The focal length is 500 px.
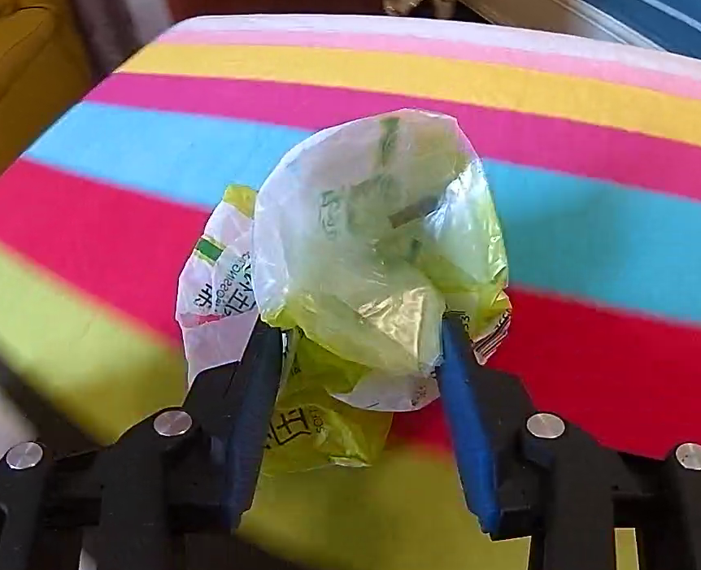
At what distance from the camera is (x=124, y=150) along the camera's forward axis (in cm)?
26.4

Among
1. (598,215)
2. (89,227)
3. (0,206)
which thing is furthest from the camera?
(0,206)

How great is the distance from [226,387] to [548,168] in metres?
0.165

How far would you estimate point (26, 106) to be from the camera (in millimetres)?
853

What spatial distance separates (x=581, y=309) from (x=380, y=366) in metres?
0.088

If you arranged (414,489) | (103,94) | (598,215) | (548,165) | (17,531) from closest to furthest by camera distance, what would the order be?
(17,531) < (414,489) < (598,215) < (548,165) < (103,94)

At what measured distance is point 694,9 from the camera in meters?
0.636

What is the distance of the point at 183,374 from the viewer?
0.169 meters

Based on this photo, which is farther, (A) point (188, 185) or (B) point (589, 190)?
(A) point (188, 185)

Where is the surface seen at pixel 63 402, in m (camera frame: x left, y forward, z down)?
(0.109, 0.168, 0.049)

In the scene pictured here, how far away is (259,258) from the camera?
10.8cm

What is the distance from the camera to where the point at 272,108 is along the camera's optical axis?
260 mm

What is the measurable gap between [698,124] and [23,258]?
35.0 centimetres

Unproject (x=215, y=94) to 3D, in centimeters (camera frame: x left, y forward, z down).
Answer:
(8.3, 28.2, -11.4)

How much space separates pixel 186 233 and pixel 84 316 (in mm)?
59

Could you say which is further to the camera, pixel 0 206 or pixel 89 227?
pixel 0 206

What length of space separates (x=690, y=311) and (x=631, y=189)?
6.1cm

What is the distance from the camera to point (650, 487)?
0.220 feet

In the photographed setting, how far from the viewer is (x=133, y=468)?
69 millimetres

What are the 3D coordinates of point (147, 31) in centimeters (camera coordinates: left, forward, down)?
(61.9, 127.7, -73.9)

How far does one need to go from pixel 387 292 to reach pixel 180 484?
56mm

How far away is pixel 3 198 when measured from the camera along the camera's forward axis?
26.3cm

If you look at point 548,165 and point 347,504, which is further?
point 548,165
